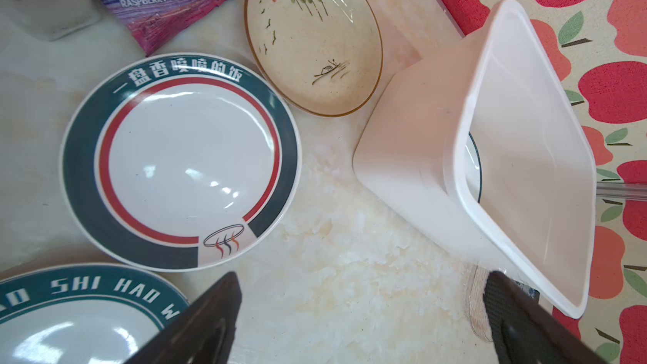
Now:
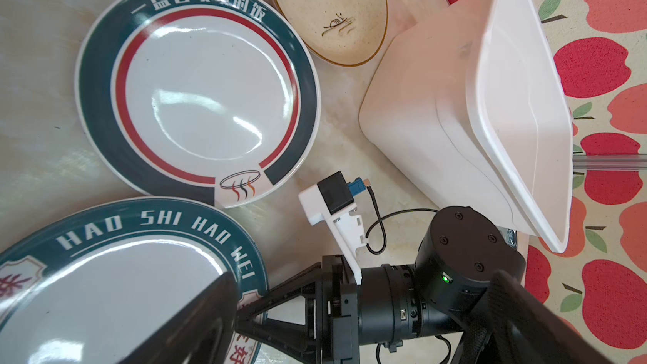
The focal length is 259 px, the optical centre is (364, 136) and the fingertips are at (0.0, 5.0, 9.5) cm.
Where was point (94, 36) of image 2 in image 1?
[79, 117]
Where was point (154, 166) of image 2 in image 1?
[134, 232]
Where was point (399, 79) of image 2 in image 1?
[390, 128]
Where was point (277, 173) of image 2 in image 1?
[261, 226]
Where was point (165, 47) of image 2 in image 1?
[147, 118]
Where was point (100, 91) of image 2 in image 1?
[84, 166]
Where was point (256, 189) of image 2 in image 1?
[240, 244]
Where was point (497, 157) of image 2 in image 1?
[484, 232]
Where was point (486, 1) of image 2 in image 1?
[474, 56]
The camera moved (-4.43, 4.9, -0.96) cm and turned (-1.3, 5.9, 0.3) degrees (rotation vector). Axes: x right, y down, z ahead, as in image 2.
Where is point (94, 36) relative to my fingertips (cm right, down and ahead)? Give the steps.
Same point in image 1: (79, 117)
Lens distortion: small
With the camera's turn undone = (79, 117) rotated by (1.3, -5.9, -0.3) degrees = (11, 110)
Shift in x = 11 - 94 = -83 px
Pixels from centre = 11 - 364 = -353 px
Depth = (focal length * move right - pixels from centre * move ahead) / shift = (259 * (-4.43) - (-353) * (-0.96)) / (-83) = (-1147.37 - 338.88) / (-83) = -1486.25 / (-83) = 17.9 cm
Right of the camera: about -18.7 cm
Down from the camera: about -6.5 cm
From the fingertips = (right, down, depth) - fingertips = (-18.7, -6.5, 17.9) - (0.0, 5.0, 9.5) = (-18.7, -11.5, 8.4) cm
Is that point where the fingertips would close? no
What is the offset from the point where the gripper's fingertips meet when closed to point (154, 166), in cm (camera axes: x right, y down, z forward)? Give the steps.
Same point in image 1: (134, 232)
Lens distortion: small
With the camera's turn undone = (134, 232) rotated by (1.3, -5.9, -0.3) degrees = (84, 237)
Shift in y = 237 - 166 = 71 px
Pixels from centre = 237 - 136 = 101 px
Depth = (focal length * move down - pixels from centre * move ahead) / shift = (259 * 4.9 - 101 * (-0.96)) / 71 = (1269.1 - (-96.96)) / 71 = 1366.06 / 71 = 19.2 cm
Right of the camera = (x - centre x) * depth / focal length = (154 - 364) * 19.2 / 259 = -15.6 cm
Down from the camera = (y - centre y) * depth / focal length = (166 - 136) * 19.2 / 259 = 2.2 cm
From the fingertips = (right, down, depth) - fingertips = (-15.6, 2.2, 19.2) - (0.0, 5.0, 9.5) = (-15.6, -2.8, 9.7) cm
Is that point where the fingertips would close? no
